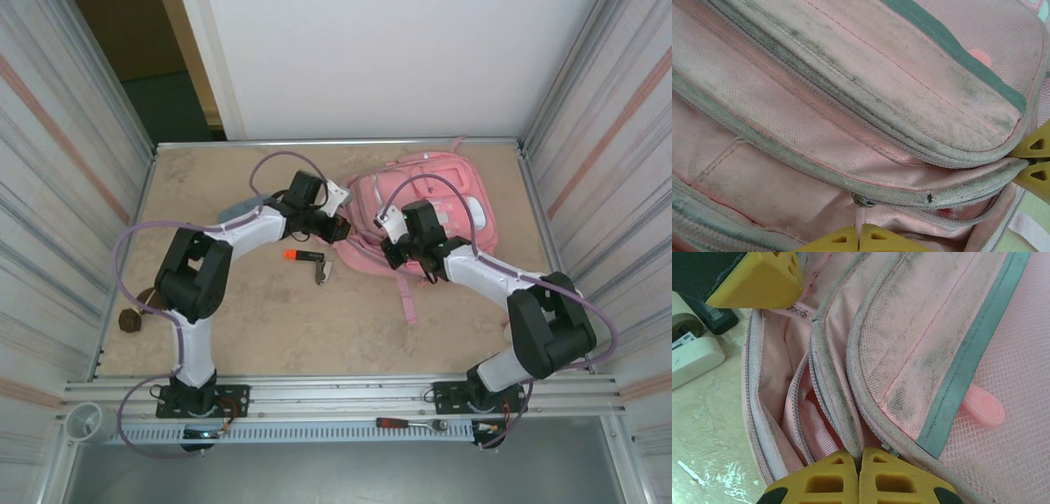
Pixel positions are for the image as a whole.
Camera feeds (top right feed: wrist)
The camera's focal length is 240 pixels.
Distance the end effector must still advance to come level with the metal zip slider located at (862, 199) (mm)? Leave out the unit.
13
